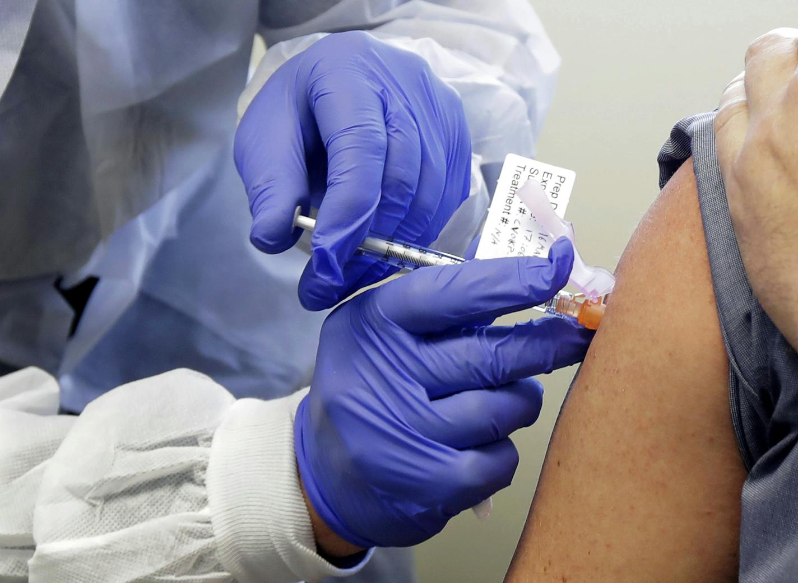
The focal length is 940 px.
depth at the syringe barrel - 412mm.
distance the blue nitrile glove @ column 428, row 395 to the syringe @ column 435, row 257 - 62mm.
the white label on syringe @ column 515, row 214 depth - 380mm.
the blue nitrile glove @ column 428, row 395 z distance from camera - 397mm.
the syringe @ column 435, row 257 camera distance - 415mm.
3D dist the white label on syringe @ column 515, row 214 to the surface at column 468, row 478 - 109mm.
